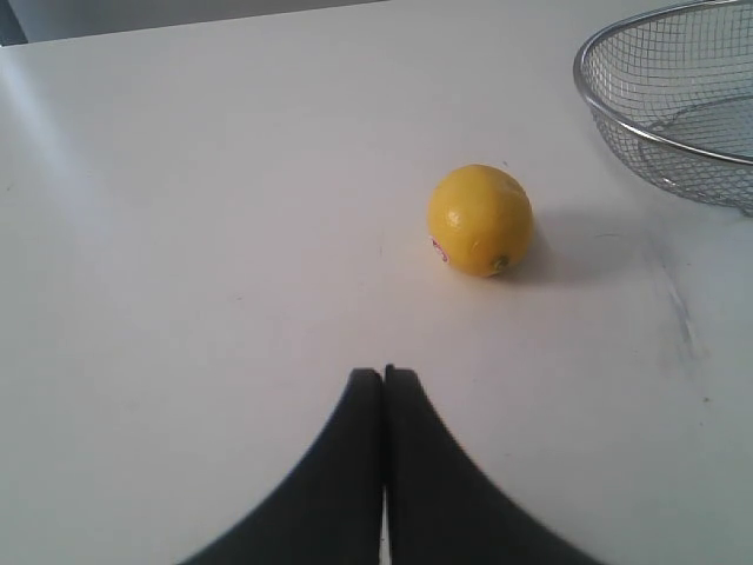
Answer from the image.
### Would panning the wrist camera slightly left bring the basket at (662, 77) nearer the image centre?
no

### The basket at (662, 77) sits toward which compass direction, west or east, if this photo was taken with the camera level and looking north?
east

